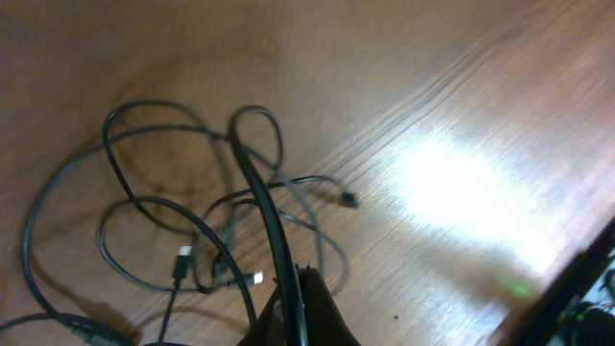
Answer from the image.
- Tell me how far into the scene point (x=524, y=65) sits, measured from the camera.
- The depth is 0.356 metres.
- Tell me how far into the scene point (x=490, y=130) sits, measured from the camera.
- The depth is 0.348 metres.
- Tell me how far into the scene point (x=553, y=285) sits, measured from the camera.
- The depth is 0.416 metres.
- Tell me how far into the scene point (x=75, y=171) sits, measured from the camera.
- The depth is 0.219 metres.
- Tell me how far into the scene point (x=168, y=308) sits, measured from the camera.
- The depth is 0.250 metres.
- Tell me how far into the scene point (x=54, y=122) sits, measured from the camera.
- The depth is 0.212 metres.
